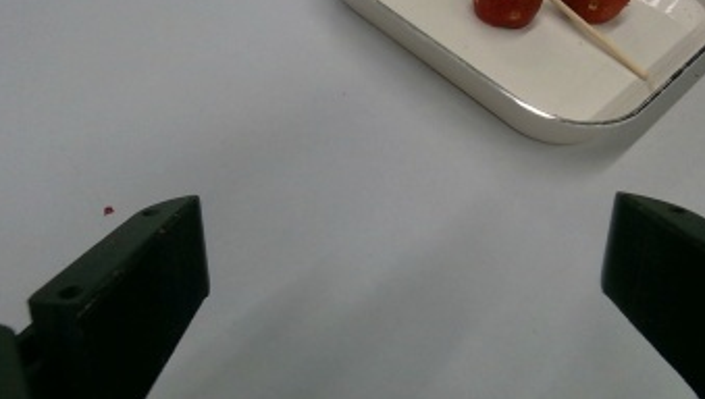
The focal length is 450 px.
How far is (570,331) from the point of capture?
0.13 metres

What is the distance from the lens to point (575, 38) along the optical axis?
19.1 cm

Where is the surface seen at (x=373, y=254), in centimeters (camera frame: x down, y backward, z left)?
(1.7, -13.7, -0.6)

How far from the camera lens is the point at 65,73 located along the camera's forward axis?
0.17 metres

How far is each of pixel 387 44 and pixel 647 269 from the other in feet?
0.46

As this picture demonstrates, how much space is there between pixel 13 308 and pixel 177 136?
2.76 inches

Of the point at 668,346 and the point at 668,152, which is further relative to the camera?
the point at 668,152

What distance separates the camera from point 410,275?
0.440 ft

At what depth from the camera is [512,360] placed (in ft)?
0.40

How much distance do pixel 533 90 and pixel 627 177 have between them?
47 millimetres

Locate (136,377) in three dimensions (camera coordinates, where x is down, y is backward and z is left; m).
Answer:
(0.027, -0.068, 0.032)

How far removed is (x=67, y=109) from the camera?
164mm

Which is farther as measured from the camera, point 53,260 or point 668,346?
point 53,260

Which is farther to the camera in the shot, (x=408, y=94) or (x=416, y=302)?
(x=408, y=94)

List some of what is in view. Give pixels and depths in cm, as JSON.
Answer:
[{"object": "skewer", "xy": [591, 34], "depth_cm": 19.1}]

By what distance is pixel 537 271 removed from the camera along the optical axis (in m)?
0.14

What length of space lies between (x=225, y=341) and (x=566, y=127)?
123 millimetres

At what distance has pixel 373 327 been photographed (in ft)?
0.41
